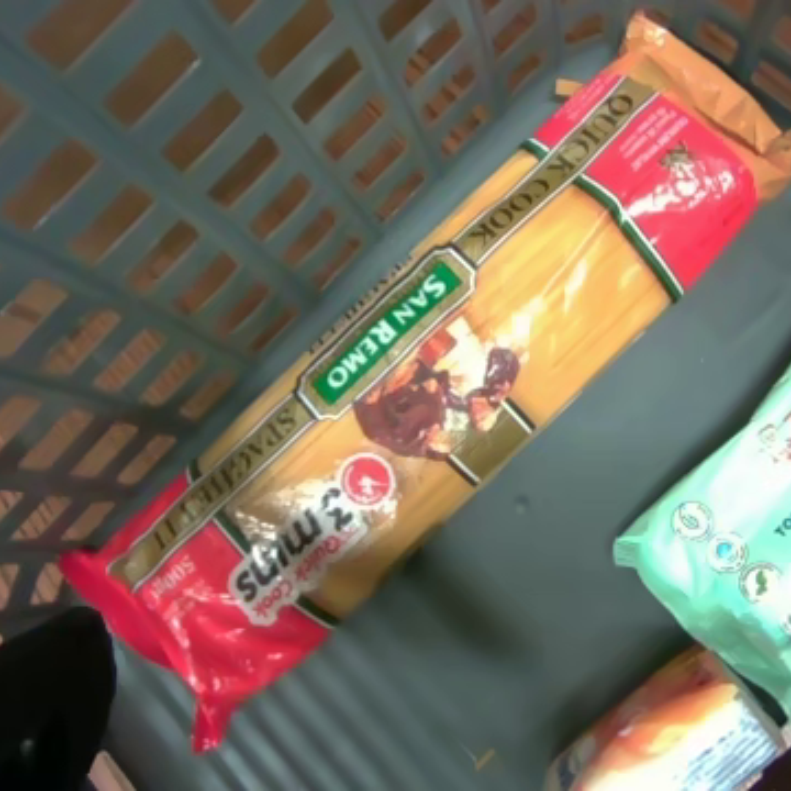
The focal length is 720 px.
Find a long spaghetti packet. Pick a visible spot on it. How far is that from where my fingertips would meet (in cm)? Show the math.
Where the fingertips would meet: pixel (471, 649), depth ≈ 9.5 cm
Long spaghetti packet: pixel (572, 249), depth ≈ 26.3 cm
Forward = object depth - fingertip depth = 26.3 - 9.5 = 16.8 cm
Right of the fingertips ≈ 3.5 cm
Down from the fingertips ≈ -8.8 cm
Total distance = √(forward² + right² + down²) = √(16.8² + 3.5² + (-8.8)²) = 19.3 cm
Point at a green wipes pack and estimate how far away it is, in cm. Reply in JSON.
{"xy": [763, 550], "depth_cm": 24.3}
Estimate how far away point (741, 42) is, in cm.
26.2
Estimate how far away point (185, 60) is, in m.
0.178
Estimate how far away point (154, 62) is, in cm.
17.2
